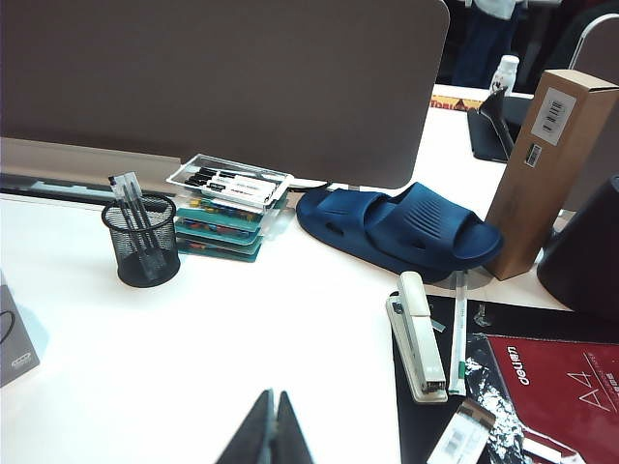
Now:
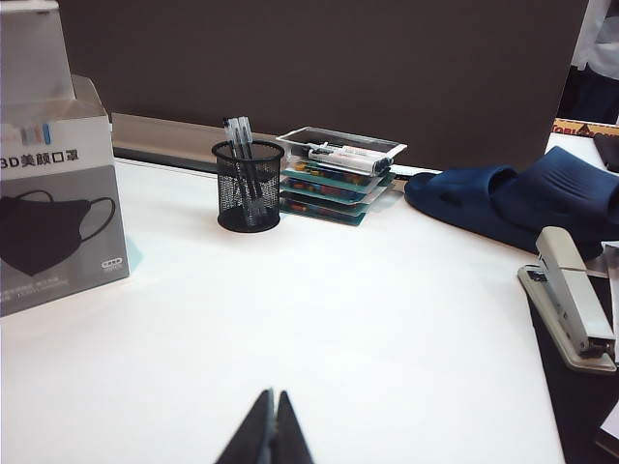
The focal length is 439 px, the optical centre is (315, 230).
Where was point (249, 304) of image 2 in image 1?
[157, 378]
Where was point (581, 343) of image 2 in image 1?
[422, 384]
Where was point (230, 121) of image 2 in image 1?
[117, 179]
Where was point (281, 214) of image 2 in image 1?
[181, 256]
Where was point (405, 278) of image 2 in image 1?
[295, 323]
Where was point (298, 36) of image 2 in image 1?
[178, 60]
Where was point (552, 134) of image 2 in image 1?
[433, 111]
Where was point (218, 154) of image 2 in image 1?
[108, 221]
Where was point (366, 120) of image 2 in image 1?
[256, 139]
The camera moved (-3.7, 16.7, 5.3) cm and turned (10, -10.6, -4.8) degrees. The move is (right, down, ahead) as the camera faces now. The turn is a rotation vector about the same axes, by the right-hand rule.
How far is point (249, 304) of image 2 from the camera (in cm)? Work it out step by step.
Same point in image 1: (157, 378)
Lens distortion: small
With the camera's turn undone = (157, 378) rotated by (-10, 10.6, 4.8) degrees = (221, 448)
Parallax in y = 448 - 304 = 144 px
Pixels from centre = 448 - 230 = 218 px
Depth = (focal length * move down - pixels from centre * move ahead) / parallax = (439 * 16.7 - 218 * 5.3) / 144 = (7331.3 - 1155.4) / 144 = 6175.9 / 144 = 42.9 cm
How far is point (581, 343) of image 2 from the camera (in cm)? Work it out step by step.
Same point in image 1: (422, 384)
Lens distortion: small
With the camera's turn undone = (422, 384) rotated by (-10, 10.6, 4.8) degrees = (508, 505)
Parallax in y = 505 - 343 = 162 px
Pixels from centre = 505 - 230 = 275 px
Depth = (focal length * move down - pixels from centre * move ahead) / parallax = (439 * 16.7 - 275 * 5.3) / 162 = (7331.3 - 1457.5) / 162 = 5873.8 / 162 = 36.3 cm
